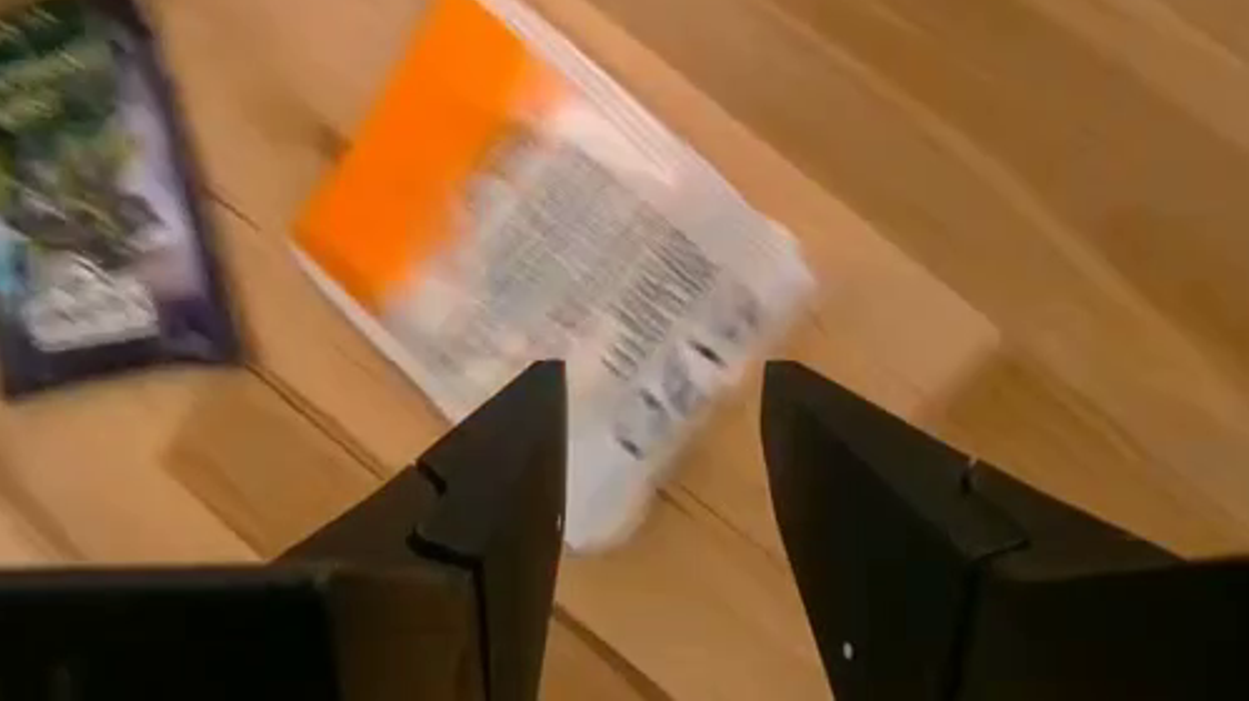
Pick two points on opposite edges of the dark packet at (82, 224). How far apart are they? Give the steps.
True span ≈ 7.8 cm
Edges: (4, 7), (135, 372)
Apparent span = sqrt((135 - 4)^2 + (372 - 7)^2) = 388 px
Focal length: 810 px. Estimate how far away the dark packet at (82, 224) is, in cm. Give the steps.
Distance from the camera = focal length * true span / apparent span = 810 * 7.8 / 388 = 16.3 cm
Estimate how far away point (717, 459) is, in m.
0.131
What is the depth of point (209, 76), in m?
0.148
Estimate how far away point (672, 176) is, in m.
0.123
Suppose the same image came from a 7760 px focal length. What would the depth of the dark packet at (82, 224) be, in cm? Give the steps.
Distance from the camera = focal length * true span / apparent span = 7760 * 7.8 / 388 = 156.0 cm
